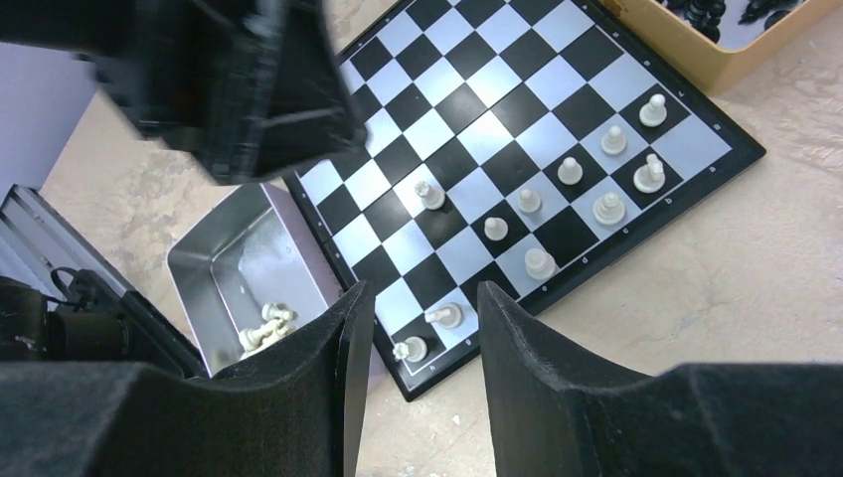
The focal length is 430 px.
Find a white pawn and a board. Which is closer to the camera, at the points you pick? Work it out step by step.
White pawn: pixel (648, 179), depth ≈ 26.5 cm
Board: pixel (496, 83), depth ≈ 32.5 cm
Depths: 26.5 < 32.5
Closer to the camera: white pawn
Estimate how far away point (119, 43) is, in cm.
13.1
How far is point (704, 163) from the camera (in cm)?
26.7
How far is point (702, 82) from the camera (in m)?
0.278
